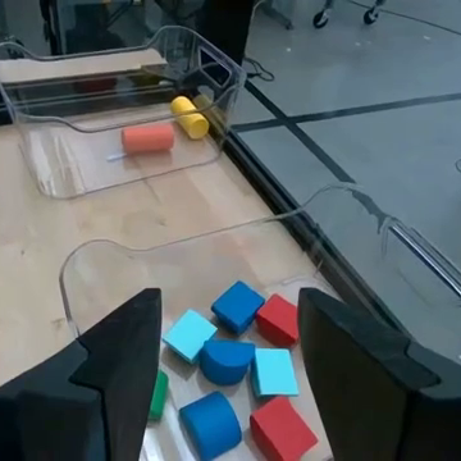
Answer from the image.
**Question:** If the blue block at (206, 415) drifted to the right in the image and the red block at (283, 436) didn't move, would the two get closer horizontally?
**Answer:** yes

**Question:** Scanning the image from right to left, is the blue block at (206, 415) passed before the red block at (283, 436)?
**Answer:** no

